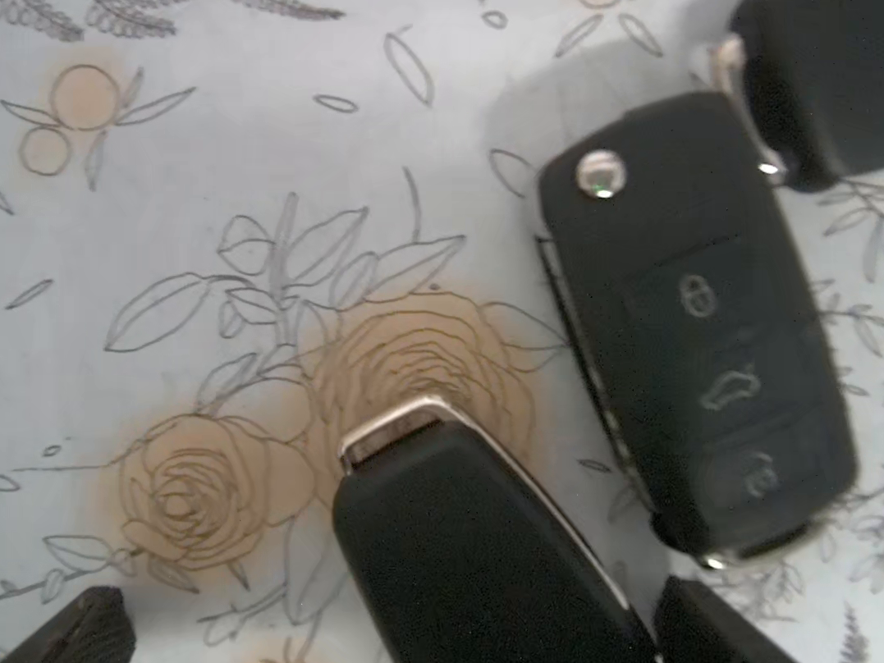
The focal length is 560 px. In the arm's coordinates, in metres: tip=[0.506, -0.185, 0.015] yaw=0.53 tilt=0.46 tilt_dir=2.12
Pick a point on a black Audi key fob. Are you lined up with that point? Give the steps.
Black Audi key fob: pixel (518, 643)
Spot straight below the gripper: (383, 606)
Gap right in the image ≈ 0.020 m
Gap up in the image ≈ 0.003 m
Image right, in the arm's axes = (cos(yaw), sin(yaw)) = (cos(0.53), sin(0.53)) = (0.863, 0.506)
Image up, in the arm's axes = (-sin(yaw), cos(yaw)) = (-0.506, 0.863)
Move = gap right * image right + gap up * image up = 0.020 * (0.863, 0.506) + 0.003 * (-0.506, 0.863) = (0.016, 0.013) m
Goal = tip + move = (0.506, -0.185) + (0.016, 0.013) = (0.522, -0.172) m
Length of the move = sqrt(0.016^2 + 0.013^2) = 0.021 m
Lined up (within 0.02 m)? 0.021 >= 0.02, so no
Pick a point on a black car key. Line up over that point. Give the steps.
Black car key: pixel (671, 260)
Spot straight below the gripper: (383, 606)
Gap right in the image ≈ 0.041 m
Gap up in the image ≈ 0.055 m
Image right, in the arm's axes = (cos(yaw), sin(yaw)) = (cos(0.53), sin(0.53)) = (0.863, 0.506)
Image up, in the arm's axes = (-sin(yaw), cos(yaw)) = (-0.506, 0.863)
Move = gap right * image right + gap up * image up = 0.041 * (0.863, 0.506) + 0.055 * (-0.506, 0.863) = (0.008, 0.068) m
Goal = tip + move = (0.506, -0.185) + (0.008, 0.068) = (0.514, -0.117) m
Length of the move = sqrt(0.008^2 + 0.068^2) = 0.068 m
Lined up already (within 0.02 m)? 0.068 >= 0.02, so no
